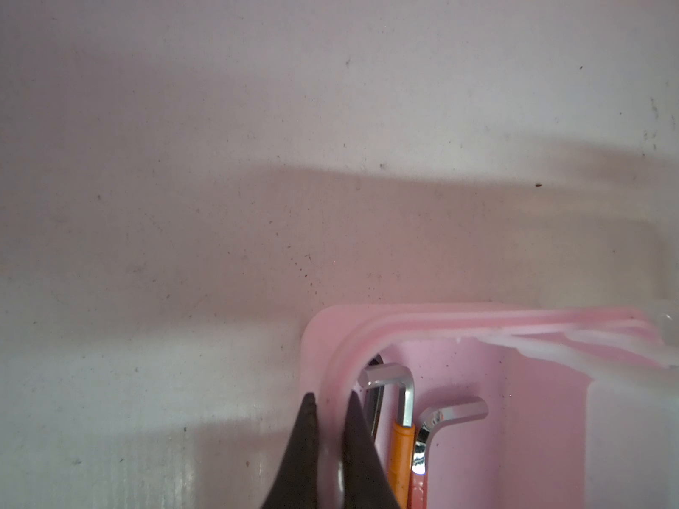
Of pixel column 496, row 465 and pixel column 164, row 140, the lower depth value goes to pixel column 164, row 140.
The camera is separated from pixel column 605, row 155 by 8.9 in.
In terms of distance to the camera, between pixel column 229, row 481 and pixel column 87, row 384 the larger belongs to pixel column 229, row 481.
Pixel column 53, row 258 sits 4.3 in from the camera.
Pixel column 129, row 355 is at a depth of 4.7 in.
